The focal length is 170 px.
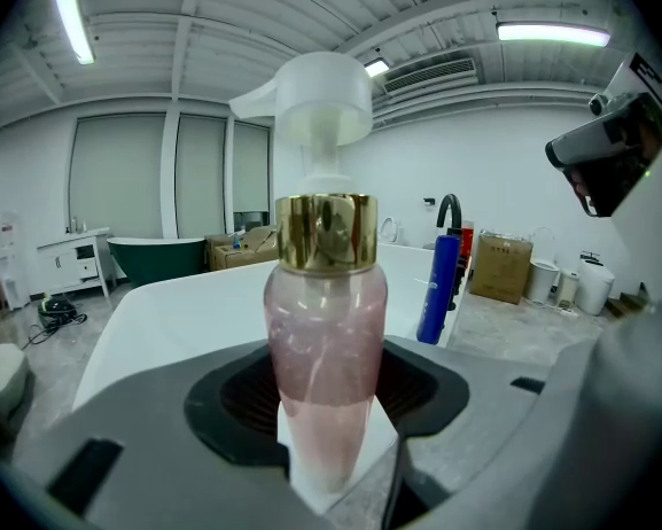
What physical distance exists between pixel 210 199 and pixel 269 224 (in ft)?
3.932

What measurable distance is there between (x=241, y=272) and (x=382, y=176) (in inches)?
127.81

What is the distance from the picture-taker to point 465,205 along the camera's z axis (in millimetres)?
2196

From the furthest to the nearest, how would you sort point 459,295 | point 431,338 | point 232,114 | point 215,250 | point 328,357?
point 232,114 > point 215,250 > point 459,295 > point 431,338 > point 328,357

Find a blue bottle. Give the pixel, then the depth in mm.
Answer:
[438,282], 247 mm

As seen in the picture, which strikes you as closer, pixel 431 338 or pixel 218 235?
pixel 431 338

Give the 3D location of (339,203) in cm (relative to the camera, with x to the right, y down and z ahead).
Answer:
(0.3, -2.5, 6.7)

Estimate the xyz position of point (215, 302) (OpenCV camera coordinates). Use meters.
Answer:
(-0.442, 0.150, 0.586)

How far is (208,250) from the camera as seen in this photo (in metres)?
2.067

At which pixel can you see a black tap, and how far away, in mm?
(456, 215), 367 mm

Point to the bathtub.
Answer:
[162, 317]

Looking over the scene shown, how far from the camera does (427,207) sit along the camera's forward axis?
262.1 cm

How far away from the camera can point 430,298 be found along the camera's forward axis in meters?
0.266

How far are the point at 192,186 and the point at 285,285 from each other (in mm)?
3322

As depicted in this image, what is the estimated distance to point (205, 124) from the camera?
1992mm

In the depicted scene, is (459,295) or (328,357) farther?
(459,295)

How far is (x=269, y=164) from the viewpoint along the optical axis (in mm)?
2981

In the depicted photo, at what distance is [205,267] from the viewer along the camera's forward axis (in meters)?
2.271

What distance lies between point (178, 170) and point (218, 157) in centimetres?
71.7

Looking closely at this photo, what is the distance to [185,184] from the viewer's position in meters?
2.088
